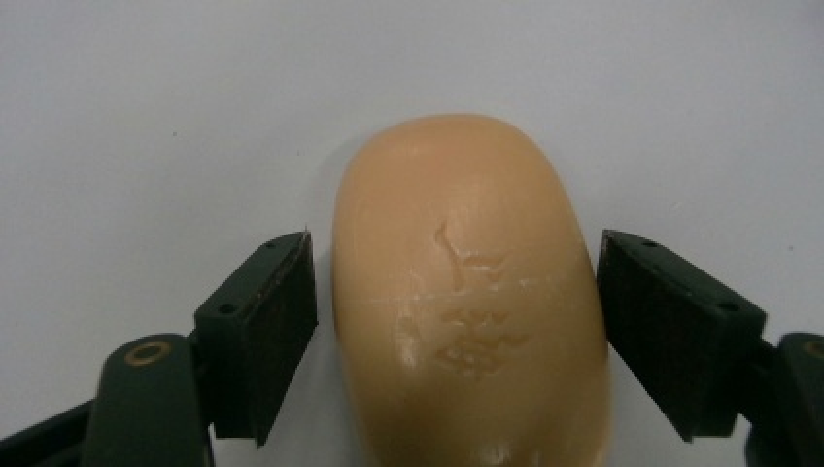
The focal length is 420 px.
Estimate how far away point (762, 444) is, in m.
0.061
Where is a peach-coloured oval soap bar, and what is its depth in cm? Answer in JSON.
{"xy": [471, 325], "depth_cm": 7.3}
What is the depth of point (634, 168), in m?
0.119
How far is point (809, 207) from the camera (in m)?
0.116
